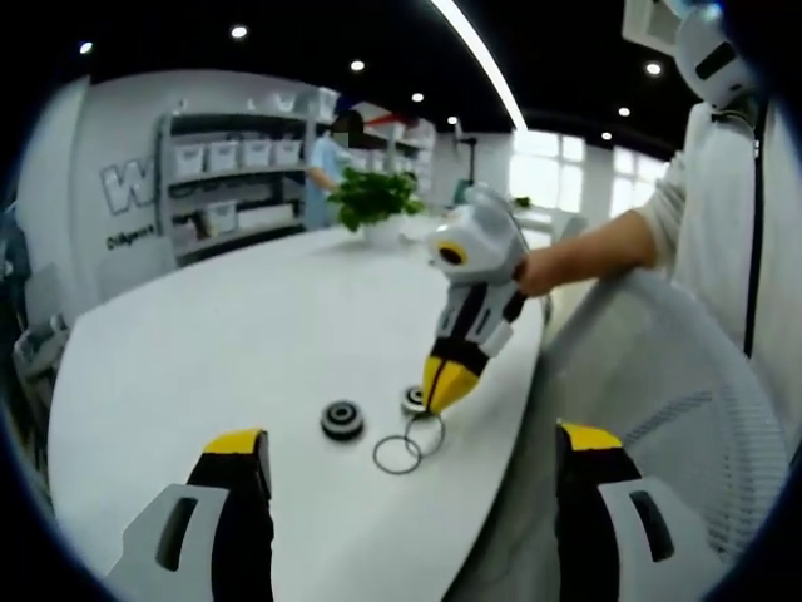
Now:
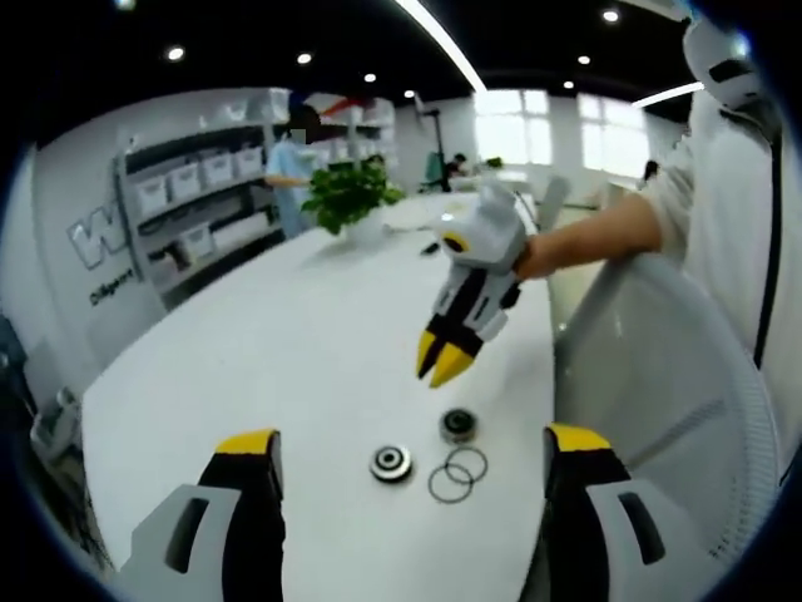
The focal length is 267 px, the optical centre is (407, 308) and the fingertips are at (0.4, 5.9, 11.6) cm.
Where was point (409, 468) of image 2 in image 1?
[359, 427]
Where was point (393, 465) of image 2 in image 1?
[344, 420]
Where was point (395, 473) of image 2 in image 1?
[344, 428]
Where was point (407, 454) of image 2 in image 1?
[361, 413]
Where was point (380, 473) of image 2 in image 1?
[329, 426]
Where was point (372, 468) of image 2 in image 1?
[323, 421]
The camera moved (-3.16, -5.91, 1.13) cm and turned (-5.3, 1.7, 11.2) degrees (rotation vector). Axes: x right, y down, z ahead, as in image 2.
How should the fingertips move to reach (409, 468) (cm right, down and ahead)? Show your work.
In image 1: (359, 427)
Lens distortion: too large to triangulate
Depth ≈ 23.6 cm
Right of the camera ≈ 0.1 cm
Down from the camera ≈ 16.2 cm
From the fingertips = (right, down, depth) - fingertips = (0.1, 16.2, 23.6) - (0.4, 5.9, 11.6) = (-0.3, 10.3, 12.0) cm
Would the fingertips close on that exact spot? no
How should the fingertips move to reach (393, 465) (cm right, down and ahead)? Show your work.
In image 1: (344, 420)
Lens distortion: too large to triangulate
Depth ≈ 23.1 cm
Right of the camera ≈ -1.4 cm
Down from the camera ≈ 15.5 cm
From the fingertips = (right, down, depth) - fingertips = (-1.4, 15.5, 23.1) - (0.4, 5.9, 11.6) = (-1.8, 9.6, 11.5) cm
Would the fingertips close on that exact spot? no
